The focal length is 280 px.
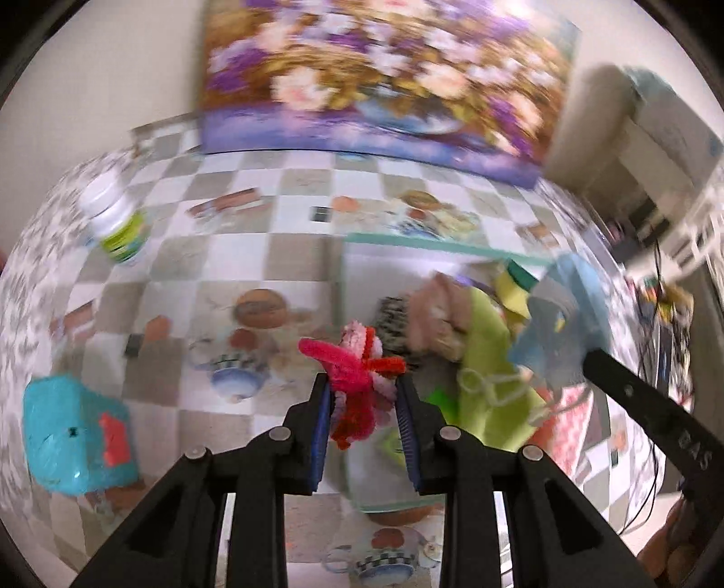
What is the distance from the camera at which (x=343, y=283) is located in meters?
0.241

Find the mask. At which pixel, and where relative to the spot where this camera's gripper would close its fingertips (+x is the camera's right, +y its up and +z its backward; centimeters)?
(561,316), offset (11.0, 3.1, 0.8)

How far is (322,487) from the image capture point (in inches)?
7.02

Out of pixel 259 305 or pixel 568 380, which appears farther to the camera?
pixel 259 305

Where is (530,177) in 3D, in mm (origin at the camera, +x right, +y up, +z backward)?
(323, 254, -413)

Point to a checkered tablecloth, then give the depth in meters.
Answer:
[217,272], 0.249 meters

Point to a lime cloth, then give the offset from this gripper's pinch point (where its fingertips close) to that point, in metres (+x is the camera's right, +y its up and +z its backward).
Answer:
[489, 357], offset (0.100, -0.002, -0.067)

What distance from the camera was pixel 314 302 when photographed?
0.250 meters

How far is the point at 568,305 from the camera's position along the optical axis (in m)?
0.119

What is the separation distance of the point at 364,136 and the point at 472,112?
18.1cm

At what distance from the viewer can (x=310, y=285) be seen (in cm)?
25.8

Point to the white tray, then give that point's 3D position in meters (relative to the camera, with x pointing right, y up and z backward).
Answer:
(407, 240), at (0.047, 0.070, -0.268)

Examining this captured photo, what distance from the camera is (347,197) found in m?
0.324

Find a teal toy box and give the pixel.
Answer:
(76,438)

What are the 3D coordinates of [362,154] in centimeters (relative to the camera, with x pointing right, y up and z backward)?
(0.2, 23.9, -37.9)

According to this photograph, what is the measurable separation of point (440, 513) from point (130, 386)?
0.952 feet

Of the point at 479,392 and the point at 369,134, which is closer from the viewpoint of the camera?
the point at 479,392

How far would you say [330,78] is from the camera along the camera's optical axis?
28.7 centimetres

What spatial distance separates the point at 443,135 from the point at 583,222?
1.244ft

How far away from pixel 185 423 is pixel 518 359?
0.254 meters

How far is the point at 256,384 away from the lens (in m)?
0.208

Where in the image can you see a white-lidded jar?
(115, 221)

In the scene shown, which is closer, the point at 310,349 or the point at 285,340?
the point at 310,349
